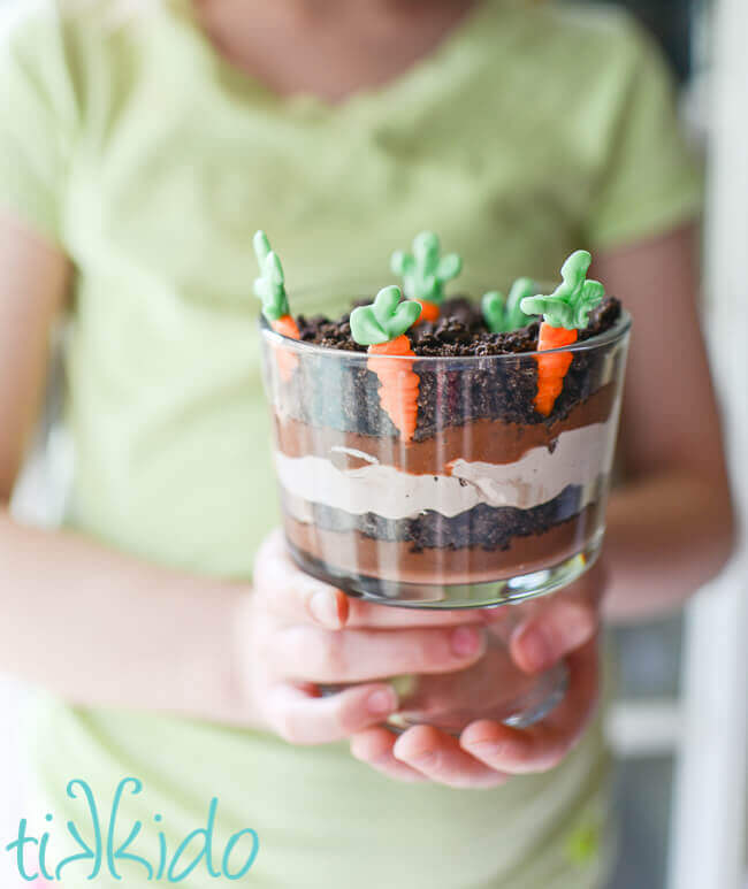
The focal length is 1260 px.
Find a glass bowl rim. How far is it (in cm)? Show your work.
Location: (361, 357)
Endpoints: (268, 339), (627, 332)
Apparent size = sqrt((627 - 268)^2 + (339 - 332)^2) = 359 px
Physical size ≈ 9.4 cm
Distance from the camera = focal length * physical size / apparent size = 1260 * 9.4 / 359 = 33.0 cm
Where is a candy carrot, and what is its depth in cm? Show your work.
Location: (562, 324)
Endpoints: (539, 413), (581, 250)
Apparent size = sqrt((581 - 539)^2 + (413 - 250)^2) = 168 px
Physical size ≈ 4.2 cm
Distance from the camera = focal length * physical size / apparent size = 1260 * 4.2 / 168 = 31.5 cm
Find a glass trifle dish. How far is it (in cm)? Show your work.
Location: (449, 453)
Endpoints: (418, 236), (497, 719)
Apparent size = sqrt((497 - 418)^2 + (719 - 236)^2) = 489 px
Physical size ≈ 12.9 cm
Distance from the camera = focal length * physical size / apparent size = 1260 * 12.9 / 489 = 33.2 cm
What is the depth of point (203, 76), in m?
0.505
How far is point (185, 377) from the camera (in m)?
0.499
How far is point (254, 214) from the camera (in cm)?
50.1
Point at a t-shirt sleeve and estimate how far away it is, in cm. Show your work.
Location: (645, 156)
Endpoints: (638, 239), (651, 39)
Apparent size = sqrt((651 - 638)^2 + (239 - 39)^2) = 200 px
Physical size ≈ 8.8 cm
Distance from the camera = focal length * physical size / apparent size = 1260 * 8.8 / 200 = 55.4 cm
